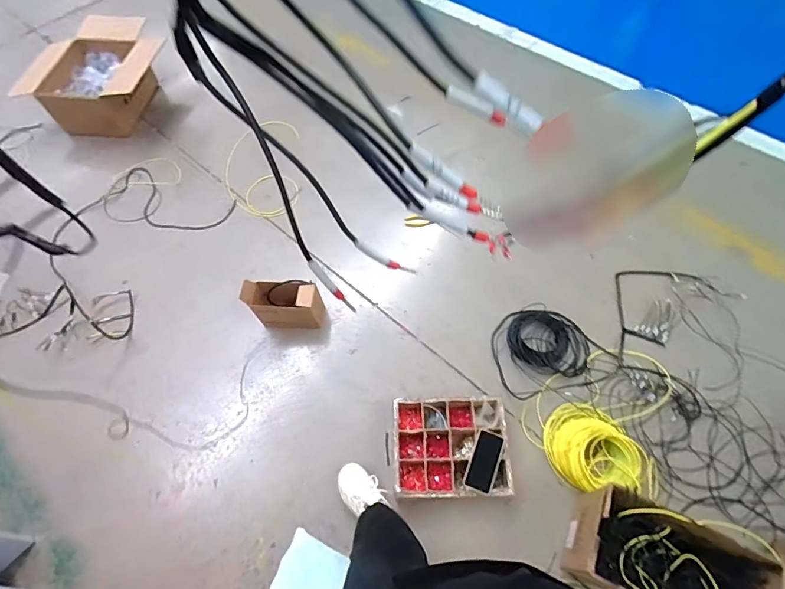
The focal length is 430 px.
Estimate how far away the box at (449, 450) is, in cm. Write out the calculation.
Endpoints: (390, 451), (506, 451)
Physical size ≈ 34.7 cm
Apparent size = 506 - 390 = 116 px
Distance from the camera = focal length * physical size / apparent size = 430 * 34.7 / 116 = 128.6 cm
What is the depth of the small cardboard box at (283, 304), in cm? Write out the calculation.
Endpoints: (240, 300), (323, 302)
Physical size ≈ 29.0 cm
Apparent size = sqrt((323 - 240)^2 + (302 - 300)^2) = 83 px
Distance from the camera = focal length * physical size / apparent size = 430 * 29.0 / 83 = 150.2 cm
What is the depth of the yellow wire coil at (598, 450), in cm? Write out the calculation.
Endpoints: (543, 450), (644, 451)
Physical size ≈ 30.1 cm
Apparent size = sqrt((644 - 543)^2 + (451 - 450)^2) = 101 px
Distance from the camera = focal length * physical size / apparent size = 430 * 30.1 / 101 = 128.1 cm
